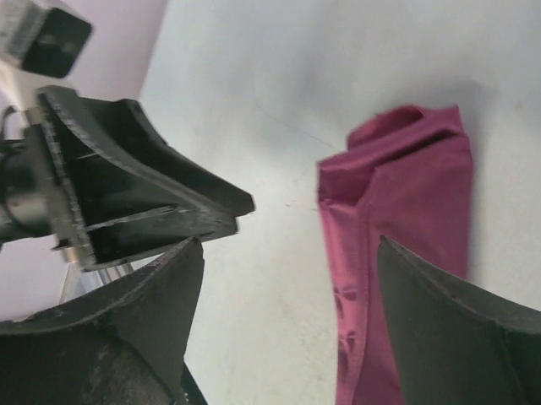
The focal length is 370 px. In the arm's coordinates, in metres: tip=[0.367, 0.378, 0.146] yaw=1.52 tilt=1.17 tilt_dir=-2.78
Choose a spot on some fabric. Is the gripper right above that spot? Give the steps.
Fabric: at (396, 183)
Spot straight below the gripper: (421, 244)
Gap right in the picture ≈ -0.001 m
Gap up in the picture ≈ 0.037 m
Picture right, in the arm's axes = (cos(yaw), sin(yaw)) = (cos(1.52), sin(1.52)) = (0.051, 0.999)
Picture up, in the arm's axes = (-sin(yaw), cos(yaw)) = (-0.999, 0.051)
Move = gap right · picture right + gap up · picture up = -0.001 · (0.051, 0.999) + 0.037 · (-0.999, 0.051) = (-0.037, 0.001) m
Goal = tip + move = (0.367, 0.378) + (-0.037, 0.001) = (0.330, 0.379) m
Distance to move = √((-0.037)² + 0.001²) = 0.037 m
Lined up (within 0.02 m)? 0.037 ≥ 0.02, so no
